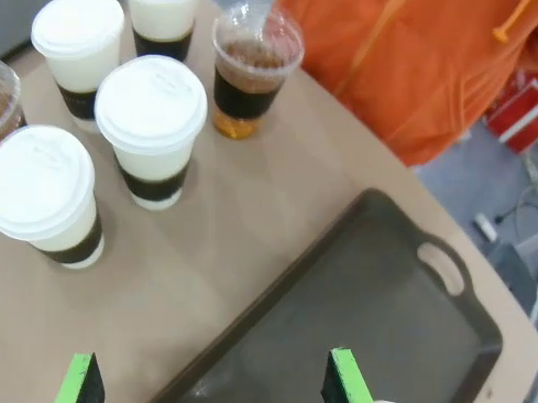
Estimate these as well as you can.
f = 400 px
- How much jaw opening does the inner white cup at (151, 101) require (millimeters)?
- I'd estimate 79 mm.
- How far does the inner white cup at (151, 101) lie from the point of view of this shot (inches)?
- That's 11.5 in.
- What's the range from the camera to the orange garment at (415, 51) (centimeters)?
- It's about 40.9 cm away.
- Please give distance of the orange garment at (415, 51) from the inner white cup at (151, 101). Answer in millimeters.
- Around 344 mm, point to point.
